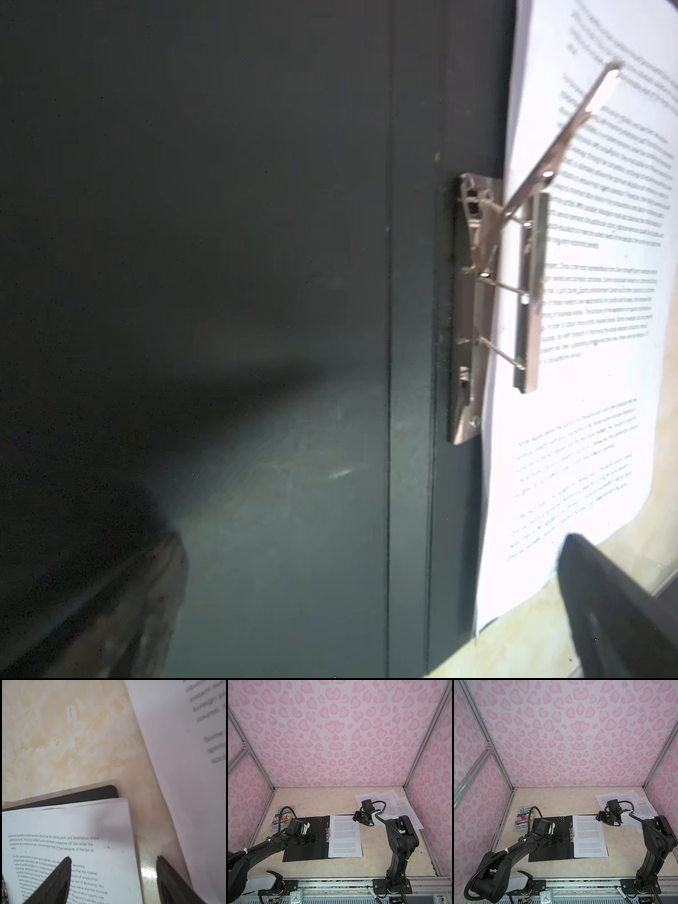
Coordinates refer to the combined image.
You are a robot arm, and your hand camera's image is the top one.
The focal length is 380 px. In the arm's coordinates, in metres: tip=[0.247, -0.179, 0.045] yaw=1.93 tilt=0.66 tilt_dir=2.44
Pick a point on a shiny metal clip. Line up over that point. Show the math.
Shiny metal clip: at (486, 294)
Spot straight below the gripper: (301, 488)
Error right in the picture ~ 0.073 m
Error up in the picture ~ 0.057 m
Picture right, in the arm's axes = (cos(yaw), sin(yaw)) = (cos(1.93), sin(1.93)) = (-0.352, 0.936)
Picture up, in the arm's axes = (-sin(yaw), cos(yaw)) = (-0.936, -0.352)
Move = error right * picture right + error up * picture up = 0.073 * (-0.352, 0.936) + 0.057 * (-0.936, -0.352) = (-0.079, 0.048) m
Target = tip + move = (0.247, -0.179) + (-0.079, 0.048) = (0.168, -0.131) m
Distance to move = sqrt((-0.079)**2 + 0.048**2) = 0.092 m
Lined up to begin with (within 0.02 m)? 0.092 >= 0.02, so no
